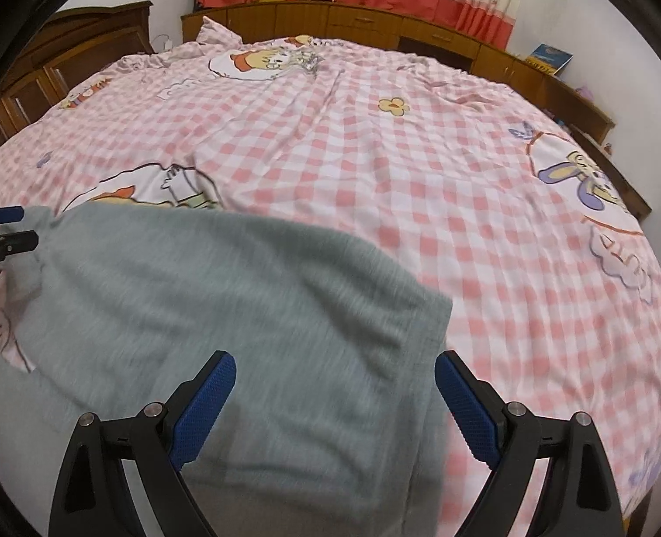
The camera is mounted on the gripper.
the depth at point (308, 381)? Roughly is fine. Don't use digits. sixteen centimetres
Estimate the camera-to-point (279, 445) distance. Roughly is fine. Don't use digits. thirteen centimetres
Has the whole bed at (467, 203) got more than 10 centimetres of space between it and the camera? yep
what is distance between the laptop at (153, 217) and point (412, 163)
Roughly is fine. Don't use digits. no laptop in view
